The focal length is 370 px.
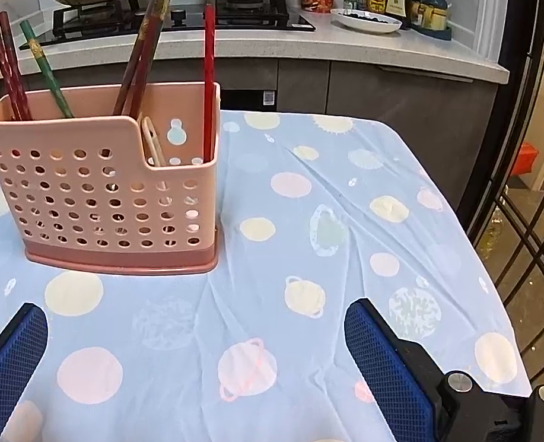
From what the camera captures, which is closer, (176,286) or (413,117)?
(176,286)

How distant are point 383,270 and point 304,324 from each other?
9.7 cm

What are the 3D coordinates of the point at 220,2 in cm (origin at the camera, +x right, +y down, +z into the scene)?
(-11.8, -60.7, 89.3)

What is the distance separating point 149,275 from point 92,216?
2.80 inches

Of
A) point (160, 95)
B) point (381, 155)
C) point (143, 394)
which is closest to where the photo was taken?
point (143, 394)

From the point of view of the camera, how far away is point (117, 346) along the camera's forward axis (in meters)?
0.240

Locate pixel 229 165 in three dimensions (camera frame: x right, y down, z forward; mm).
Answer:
(-50, -65, 429)

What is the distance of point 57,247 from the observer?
0.278 meters

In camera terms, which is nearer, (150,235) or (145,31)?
(145,31)

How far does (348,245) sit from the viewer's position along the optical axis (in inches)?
13.63

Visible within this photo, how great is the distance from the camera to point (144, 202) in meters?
0.257

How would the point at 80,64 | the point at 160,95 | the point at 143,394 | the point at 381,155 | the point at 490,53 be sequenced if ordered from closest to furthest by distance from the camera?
the point at 143,394
the point at 160,95
the point at 381,155
the point at 80,64
the point at 490,53

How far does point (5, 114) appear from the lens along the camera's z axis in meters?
0.237

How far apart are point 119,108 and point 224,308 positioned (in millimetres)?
174

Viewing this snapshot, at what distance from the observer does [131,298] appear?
0.276 m

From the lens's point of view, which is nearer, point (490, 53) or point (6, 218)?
point (6, 218)

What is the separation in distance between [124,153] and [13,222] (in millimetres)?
206

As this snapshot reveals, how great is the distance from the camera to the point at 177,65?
2.353ft

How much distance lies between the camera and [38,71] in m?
0.658

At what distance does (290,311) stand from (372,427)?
112mm

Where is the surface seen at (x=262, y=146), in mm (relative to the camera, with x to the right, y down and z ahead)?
(-11, -96, 469)

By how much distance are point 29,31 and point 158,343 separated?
27.0cm

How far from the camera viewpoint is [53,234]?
0.269 m
